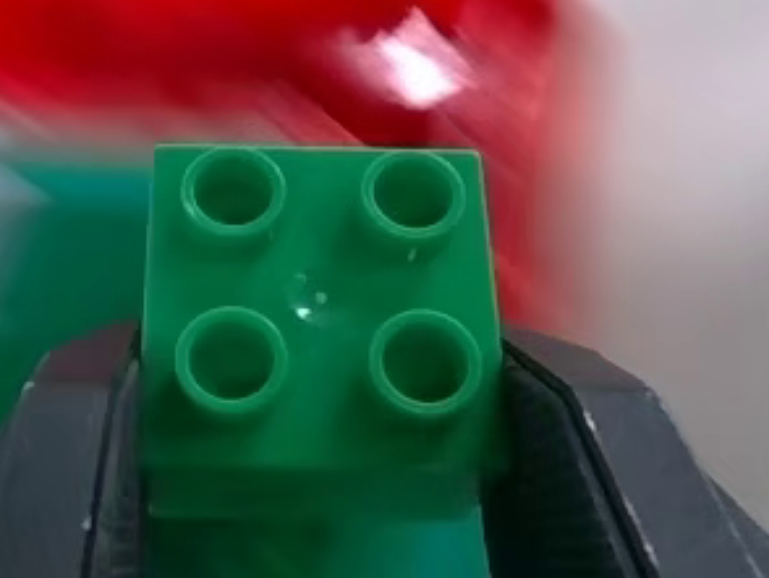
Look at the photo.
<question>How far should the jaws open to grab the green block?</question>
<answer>0.031 metres</answer>
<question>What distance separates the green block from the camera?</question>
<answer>0.089 metres</answer>
